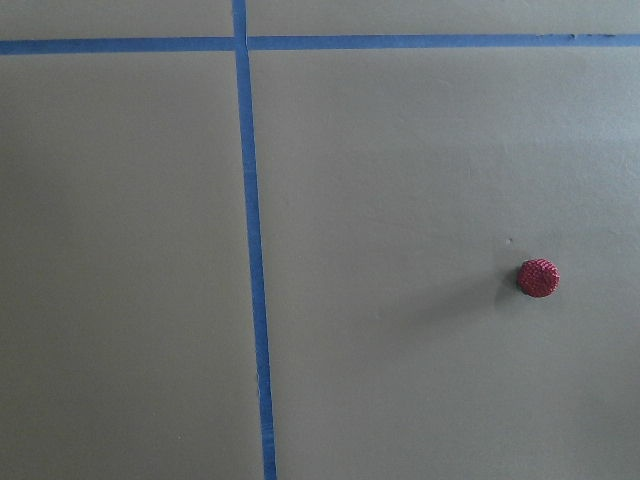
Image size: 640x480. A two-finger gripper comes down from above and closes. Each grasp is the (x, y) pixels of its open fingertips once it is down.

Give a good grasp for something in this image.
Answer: [[522, 306], [537, 244]]

